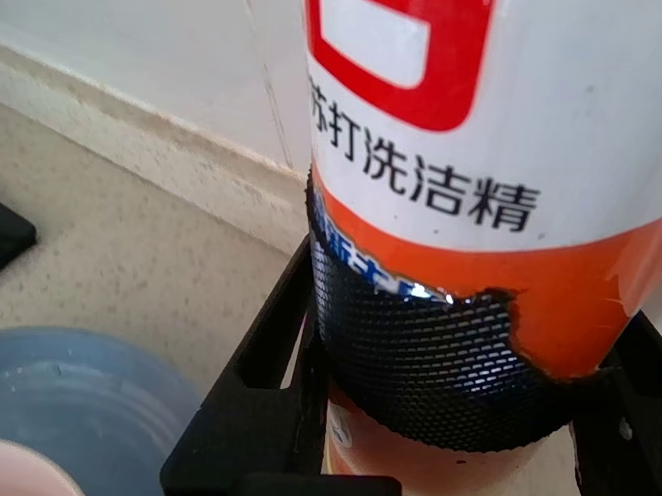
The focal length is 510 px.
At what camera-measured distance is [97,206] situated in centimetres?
28.2

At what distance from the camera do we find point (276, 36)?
0.177 meters

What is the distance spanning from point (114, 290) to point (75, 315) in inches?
0.76

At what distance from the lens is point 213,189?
0.257 meters

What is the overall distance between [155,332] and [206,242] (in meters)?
0.052

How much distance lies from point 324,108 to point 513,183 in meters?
0.025

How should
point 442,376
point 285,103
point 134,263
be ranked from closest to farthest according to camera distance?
point 442,376 < point 285,103 < point 134,263

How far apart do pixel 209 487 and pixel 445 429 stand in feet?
0.124

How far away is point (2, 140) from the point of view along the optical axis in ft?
1.034

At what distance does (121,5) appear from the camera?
217mm

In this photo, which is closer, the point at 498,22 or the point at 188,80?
the point at 498,22

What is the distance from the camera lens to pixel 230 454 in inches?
2.98

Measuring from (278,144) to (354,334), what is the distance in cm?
15.3

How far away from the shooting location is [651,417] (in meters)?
0.074

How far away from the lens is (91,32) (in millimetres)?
243

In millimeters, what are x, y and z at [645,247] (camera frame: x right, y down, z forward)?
(39, 0, 58)

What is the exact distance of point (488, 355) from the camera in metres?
0.071

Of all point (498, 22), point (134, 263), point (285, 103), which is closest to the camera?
point (498, 22)

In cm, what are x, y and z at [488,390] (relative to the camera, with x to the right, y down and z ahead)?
(2.5, 2.2, 7.5)

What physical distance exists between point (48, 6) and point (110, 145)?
6.8cm

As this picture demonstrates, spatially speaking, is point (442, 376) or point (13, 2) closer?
point (442, 376)

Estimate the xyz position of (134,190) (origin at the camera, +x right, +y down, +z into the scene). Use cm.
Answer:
(-10.5, -3.0, 28.8)
